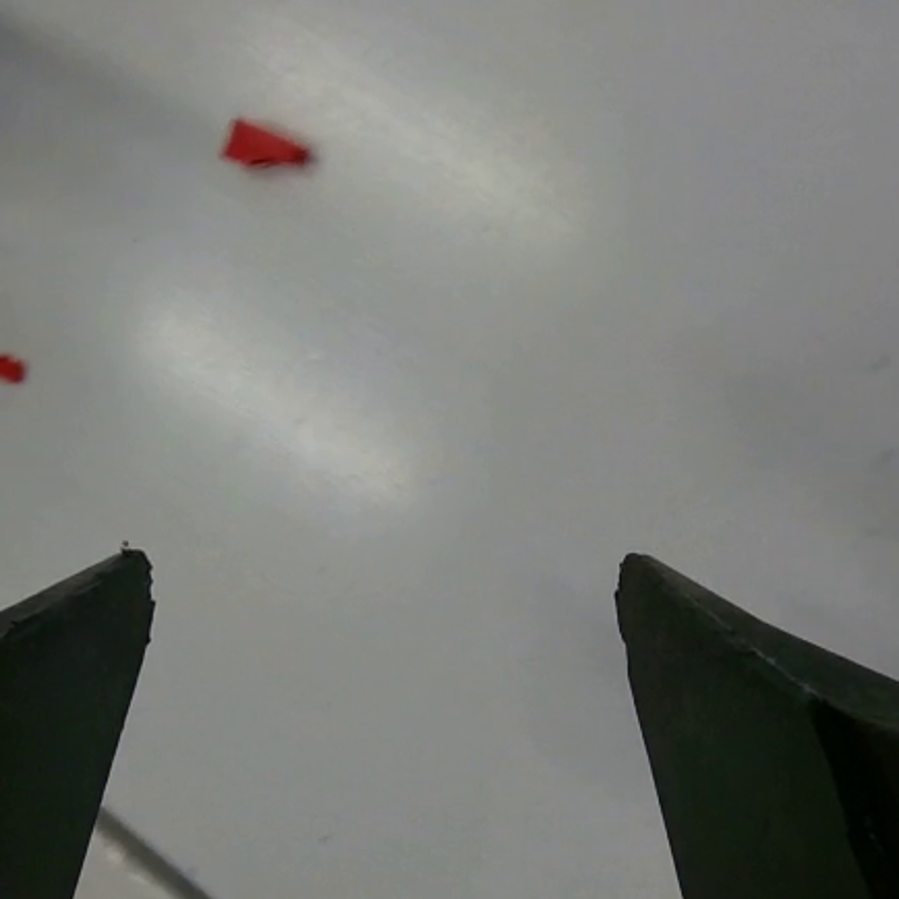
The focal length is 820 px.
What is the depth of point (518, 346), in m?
0.345
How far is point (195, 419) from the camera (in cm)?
39.8
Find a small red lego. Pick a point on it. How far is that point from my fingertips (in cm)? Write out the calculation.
Where the fingertips would meet: pixel (380, 571), depth ≈ 14.9 cm
Small red lego: pixel (253, 143), depth ≈ 35.6 cm
Ahead = object depth - fingertip depth = 35.6 - 14.9 = 20.7 cm
Right of the fingertips ≈ -6.3 cm
Down from the fingertips ≈ -16.2 cm
Total distance = √(ahead² + right² + down²) = √(20.7² + (-6.3)² + (-16.2)²) = 27.0 cm
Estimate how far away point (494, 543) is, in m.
0.360
